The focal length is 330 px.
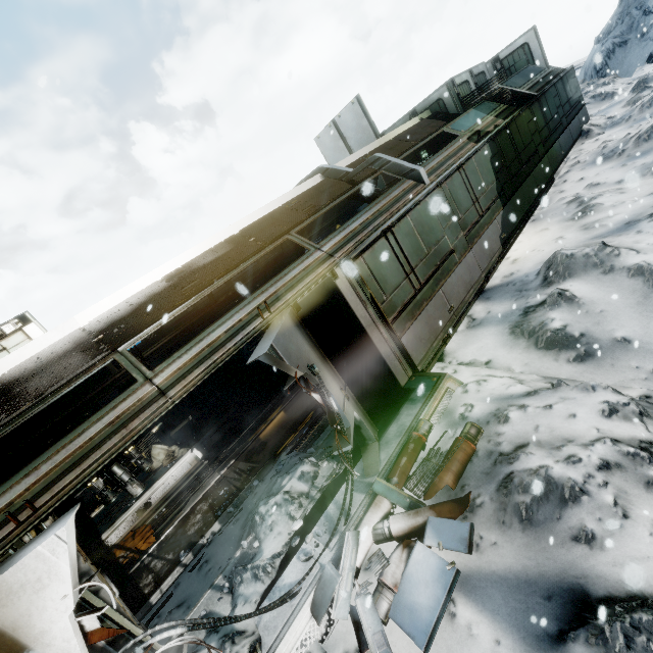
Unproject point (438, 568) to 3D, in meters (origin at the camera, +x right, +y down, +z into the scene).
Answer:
(1.20, 2.60, 3.50)

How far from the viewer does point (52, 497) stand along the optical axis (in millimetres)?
3416

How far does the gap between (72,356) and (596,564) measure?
7.13 metres

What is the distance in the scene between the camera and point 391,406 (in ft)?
20.2

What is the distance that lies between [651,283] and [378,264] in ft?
14.5

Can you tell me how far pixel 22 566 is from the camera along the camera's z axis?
8.70 ft

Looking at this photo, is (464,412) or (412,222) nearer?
(464,412)

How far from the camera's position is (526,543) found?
341cm

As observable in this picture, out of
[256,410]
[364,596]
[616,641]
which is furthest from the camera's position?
[256,410]

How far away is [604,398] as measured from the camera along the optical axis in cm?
395

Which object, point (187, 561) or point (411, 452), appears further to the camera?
point (187, 561)

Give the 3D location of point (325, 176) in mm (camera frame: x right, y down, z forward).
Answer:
(-15, -4401, 9547)

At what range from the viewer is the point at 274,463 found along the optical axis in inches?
298

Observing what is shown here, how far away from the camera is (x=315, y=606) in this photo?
3863mm

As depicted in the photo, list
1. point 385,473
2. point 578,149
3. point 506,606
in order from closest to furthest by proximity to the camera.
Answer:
point 506,606
point 385,473
point 578,149

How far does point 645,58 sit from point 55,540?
35.5 meters

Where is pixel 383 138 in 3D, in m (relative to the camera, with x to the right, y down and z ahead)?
(1.99, -6.61, 11.47)

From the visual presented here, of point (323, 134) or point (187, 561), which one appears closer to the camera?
point (187, 561)

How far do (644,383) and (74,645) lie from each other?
23.5 feet

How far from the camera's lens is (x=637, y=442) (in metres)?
3.45

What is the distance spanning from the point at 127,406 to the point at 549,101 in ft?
56.2

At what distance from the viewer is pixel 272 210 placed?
8.30 meters

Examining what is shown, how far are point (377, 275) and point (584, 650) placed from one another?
5096 millimetres
